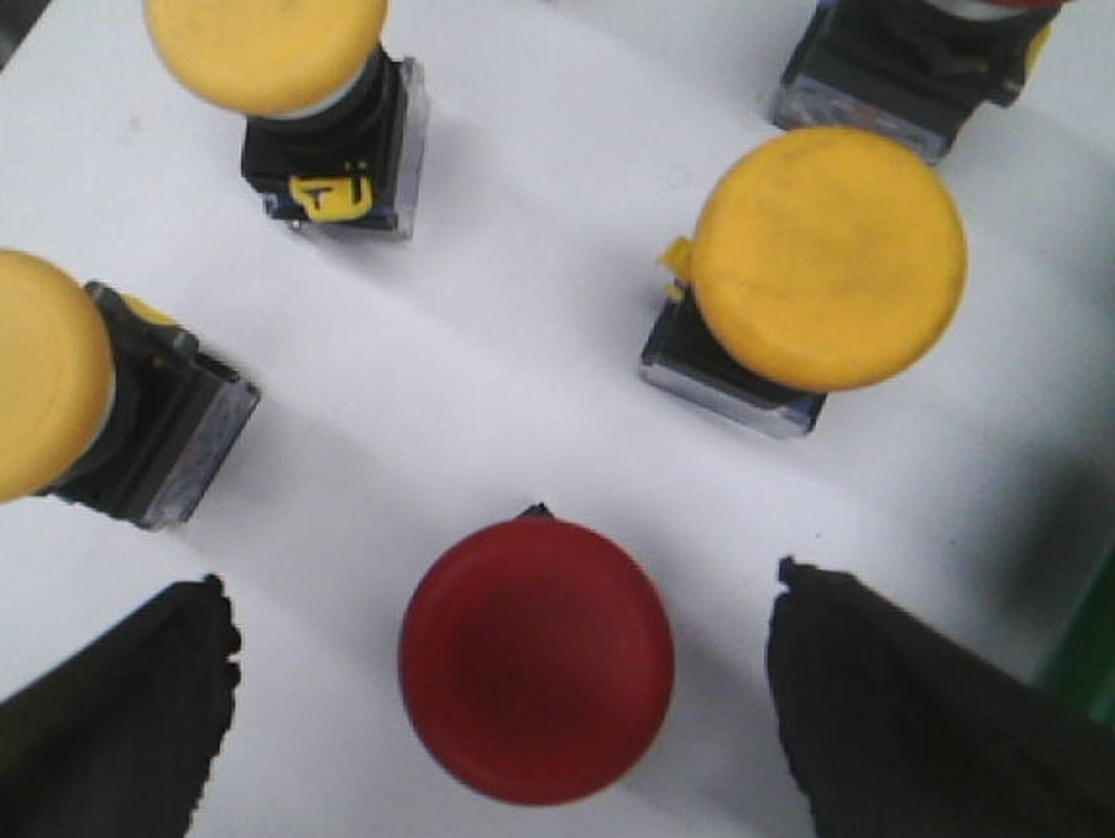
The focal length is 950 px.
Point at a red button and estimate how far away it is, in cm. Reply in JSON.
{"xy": [539, 645], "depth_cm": 13.1}
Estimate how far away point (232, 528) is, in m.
0.210
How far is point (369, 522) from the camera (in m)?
0.209
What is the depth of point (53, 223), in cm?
22.0
